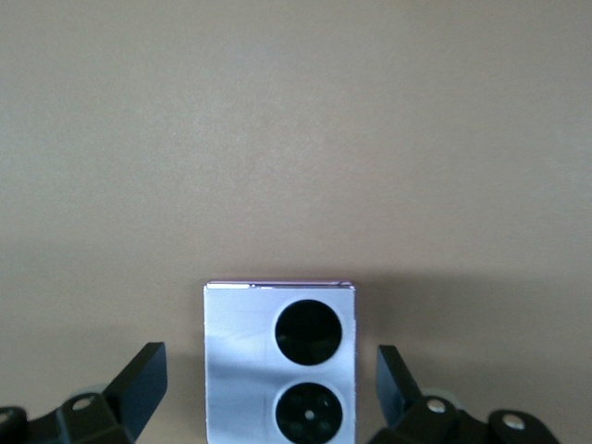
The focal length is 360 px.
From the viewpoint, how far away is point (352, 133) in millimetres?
186

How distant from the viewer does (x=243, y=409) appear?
17.4 cm

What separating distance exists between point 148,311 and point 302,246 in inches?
3.58

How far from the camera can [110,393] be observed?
11.3 cm

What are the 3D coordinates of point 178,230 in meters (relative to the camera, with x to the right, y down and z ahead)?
(-0.064, 0.004, 0.192)

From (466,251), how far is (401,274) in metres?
0.035

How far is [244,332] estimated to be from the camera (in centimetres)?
17.4

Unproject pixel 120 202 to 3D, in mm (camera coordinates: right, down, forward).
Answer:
(-97, -12, 194)

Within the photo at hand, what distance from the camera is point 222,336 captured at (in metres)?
0.175

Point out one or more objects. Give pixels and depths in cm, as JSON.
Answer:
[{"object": "lavender-white phone", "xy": [242, 361], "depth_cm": 17.4}]

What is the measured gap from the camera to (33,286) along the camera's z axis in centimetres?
19.7

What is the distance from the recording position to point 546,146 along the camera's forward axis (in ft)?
0.594

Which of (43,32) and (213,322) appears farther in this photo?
(43,32)

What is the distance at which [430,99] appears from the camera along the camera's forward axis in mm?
184

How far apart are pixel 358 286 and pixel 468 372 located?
0.072m

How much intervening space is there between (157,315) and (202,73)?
0.435ft
